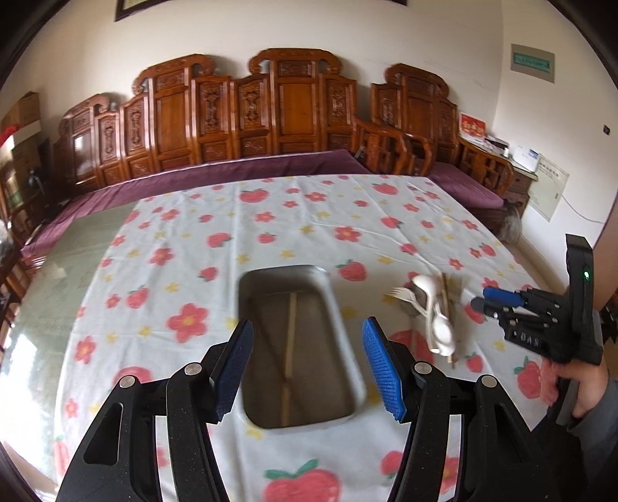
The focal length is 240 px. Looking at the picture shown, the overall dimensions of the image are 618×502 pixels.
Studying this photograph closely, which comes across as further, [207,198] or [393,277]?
[207,198]

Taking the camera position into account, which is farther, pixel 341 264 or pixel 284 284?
pixel 341 264

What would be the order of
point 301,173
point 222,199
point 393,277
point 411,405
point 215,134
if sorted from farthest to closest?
point 215,134
point 301,173
point 222,199
point 393,277
point 411,405

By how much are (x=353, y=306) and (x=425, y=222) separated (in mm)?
339

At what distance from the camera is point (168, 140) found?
1036 mm

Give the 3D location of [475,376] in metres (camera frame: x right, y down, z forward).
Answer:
(0.241, 0.165, 0.252)

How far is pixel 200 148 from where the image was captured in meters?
1.108

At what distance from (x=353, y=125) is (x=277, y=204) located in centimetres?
95.6

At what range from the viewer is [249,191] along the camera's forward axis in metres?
0.619

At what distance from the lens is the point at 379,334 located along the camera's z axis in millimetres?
104

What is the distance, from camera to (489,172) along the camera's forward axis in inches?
42.51

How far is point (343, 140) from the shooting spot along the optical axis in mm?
1240

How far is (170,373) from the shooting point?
9.86 inches

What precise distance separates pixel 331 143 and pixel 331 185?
748 mm

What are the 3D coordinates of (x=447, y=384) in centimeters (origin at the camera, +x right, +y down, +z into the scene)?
(5.1, 4.5, 6.8)

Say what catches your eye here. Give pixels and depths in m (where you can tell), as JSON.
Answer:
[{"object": "flowered cloth", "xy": [270, 216], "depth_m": 0.524}, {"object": "metal tray", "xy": [348, 371]}]

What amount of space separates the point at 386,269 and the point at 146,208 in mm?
657

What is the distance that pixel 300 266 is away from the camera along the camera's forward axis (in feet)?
1.092
